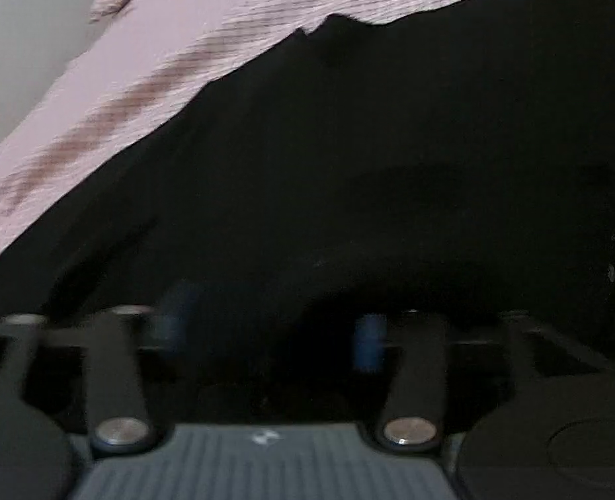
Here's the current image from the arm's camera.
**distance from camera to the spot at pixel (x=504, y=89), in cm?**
19.7 centimetres.

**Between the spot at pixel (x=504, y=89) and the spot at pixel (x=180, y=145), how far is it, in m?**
0.203 metres.

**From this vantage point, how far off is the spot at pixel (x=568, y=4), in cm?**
20.9 centimetres.

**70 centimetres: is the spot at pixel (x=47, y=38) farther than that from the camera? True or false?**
True.

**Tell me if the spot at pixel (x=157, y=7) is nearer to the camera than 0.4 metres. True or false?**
False.

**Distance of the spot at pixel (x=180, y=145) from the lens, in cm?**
30.7 centimetres.

